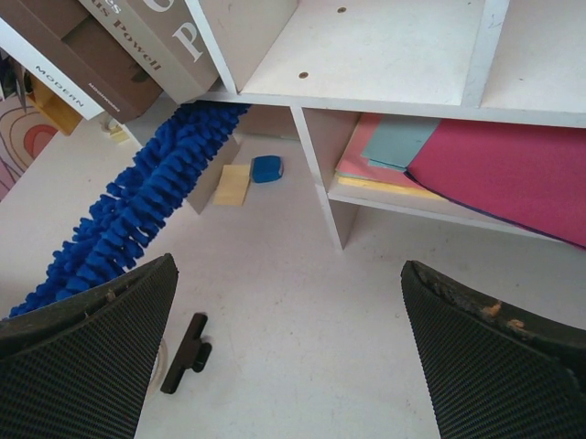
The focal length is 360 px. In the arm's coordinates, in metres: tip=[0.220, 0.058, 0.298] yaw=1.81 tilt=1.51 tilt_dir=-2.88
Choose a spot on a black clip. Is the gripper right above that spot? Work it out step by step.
Black clip: pixel (192, 356)
Where the gripper would land: (360, 399)
Offset right in the picture ≈ -0.198 m
Offset up in the picture ≈ 0.053 m
Picture right, in the arm's axes = (cos(yaw), sin(yaw)) = (cos(1.81), sin(1.81)) = (-0.237, 0.972)
Picture up, in the arm's axes = (-sin(yaw), cos(yaw)) = (-0.972, -0.237)
Move = offset right × picture right + offset up × picture up = -0.198 × (-0.237, 0.972) + 0.053 × (-0.972, -0.237) = (-0.005, -0.205) m
Target = tip + move = (0.220, 0.058) + (-0.005, -0.205) = (0.215, -0.147) m
Distance to move = √((-0.005)² + (-0.205)²) = 0.205 m
Lined up (within 0.02 m)? 0.205 ≥ 0.02, so no
